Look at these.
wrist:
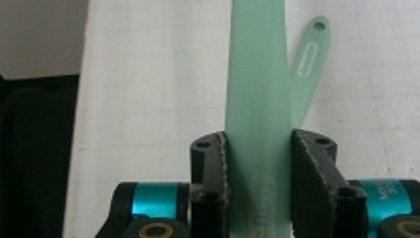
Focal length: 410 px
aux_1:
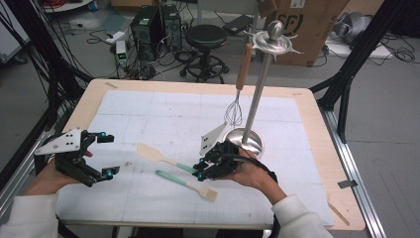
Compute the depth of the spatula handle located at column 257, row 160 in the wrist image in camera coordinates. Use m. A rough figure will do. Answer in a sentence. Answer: The spatula handle located at column 257, row 160 in the wrist image has a depth from the camera of 0.09 m.
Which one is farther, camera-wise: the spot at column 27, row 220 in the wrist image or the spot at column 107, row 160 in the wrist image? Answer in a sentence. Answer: From the camera's viewpoint, the farther of the spot at column 27, row 220 in the wrist image and the spot at column 107, row 160 in the wrist image is the spot at column 27, row 220 in the wrist image.
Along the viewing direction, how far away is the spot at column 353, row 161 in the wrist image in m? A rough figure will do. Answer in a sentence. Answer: The spot at column 353, row 161 in the wrist image is at a depth of 0.21 m.
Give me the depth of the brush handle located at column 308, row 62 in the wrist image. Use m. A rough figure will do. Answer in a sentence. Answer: From the lens, the brush handle located at column 308, row 62 in the wrist image is about 0.23 m away.
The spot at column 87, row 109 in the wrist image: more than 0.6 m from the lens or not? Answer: nope
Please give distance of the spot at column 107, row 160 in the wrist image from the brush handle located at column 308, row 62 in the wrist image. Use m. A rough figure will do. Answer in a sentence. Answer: The straight-line distance between the spot at column 107, row 160 in the wrist image and the brush handle located at column 308, row 62 in the wrist image is 0.13 m.
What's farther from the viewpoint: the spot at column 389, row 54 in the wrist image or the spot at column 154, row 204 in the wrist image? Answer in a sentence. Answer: Between the spot at column 389, row 54 in the wrist image and the spot at column 154, row 204 in the wrist image, the one lying at greater depth is the spot at column 389, row 54 in the wrist image.
